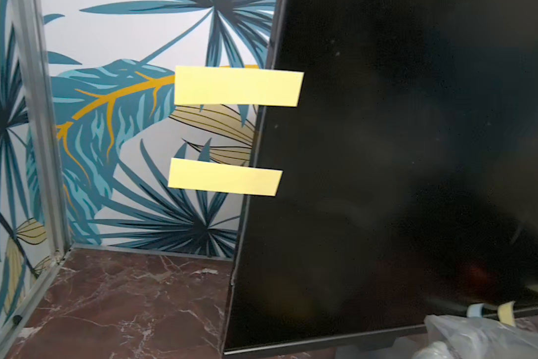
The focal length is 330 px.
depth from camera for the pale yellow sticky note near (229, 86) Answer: ~18.5 cm
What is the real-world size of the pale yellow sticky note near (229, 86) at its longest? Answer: ~7.4 cm
